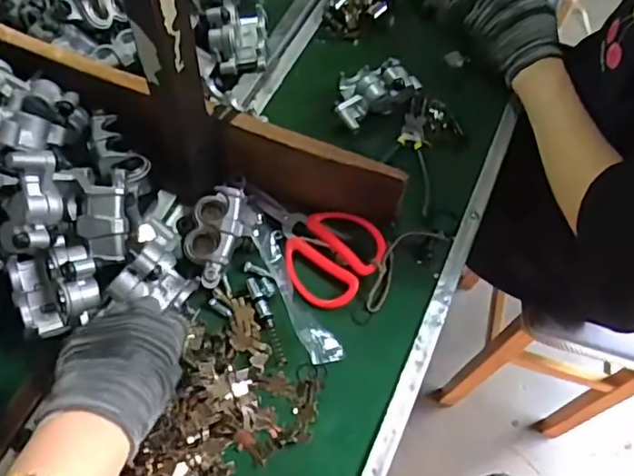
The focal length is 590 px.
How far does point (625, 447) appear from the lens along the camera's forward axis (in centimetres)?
123.2

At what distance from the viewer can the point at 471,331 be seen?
135.6 cm

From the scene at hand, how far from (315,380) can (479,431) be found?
81.8cm

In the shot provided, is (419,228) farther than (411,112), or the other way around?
(411,112)

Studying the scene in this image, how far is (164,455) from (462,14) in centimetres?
56.7

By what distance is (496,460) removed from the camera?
1.20 m

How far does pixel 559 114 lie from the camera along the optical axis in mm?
607

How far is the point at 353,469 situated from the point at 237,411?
0.11 meters

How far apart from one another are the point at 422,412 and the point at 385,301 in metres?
0.78

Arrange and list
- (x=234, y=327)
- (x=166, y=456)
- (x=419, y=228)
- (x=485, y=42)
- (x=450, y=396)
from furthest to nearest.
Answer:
(x=450, y=396), (x=485, y=42), (x=419, y=228), (x=234, y=327), (x=166, y=456)

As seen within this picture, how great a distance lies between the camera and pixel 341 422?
50.4cm

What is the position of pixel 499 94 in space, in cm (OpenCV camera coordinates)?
(21.9, -17.3, 71.1)

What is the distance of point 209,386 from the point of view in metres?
0.51

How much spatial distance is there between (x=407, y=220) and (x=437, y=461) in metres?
0.81

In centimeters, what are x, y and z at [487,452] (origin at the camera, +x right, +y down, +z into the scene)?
(34.8, 43.9, 120.6)

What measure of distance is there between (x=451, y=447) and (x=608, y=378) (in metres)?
0.40

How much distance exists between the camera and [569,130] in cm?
59.8

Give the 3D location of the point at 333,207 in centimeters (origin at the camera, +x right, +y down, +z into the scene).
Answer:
(1.7, -3.0, 58.1)

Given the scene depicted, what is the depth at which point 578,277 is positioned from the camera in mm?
705

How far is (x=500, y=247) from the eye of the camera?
775 mm

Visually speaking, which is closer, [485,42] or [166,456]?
[166,456]

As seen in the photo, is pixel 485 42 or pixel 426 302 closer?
pixel 426 302

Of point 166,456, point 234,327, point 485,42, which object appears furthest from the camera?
point 485,42
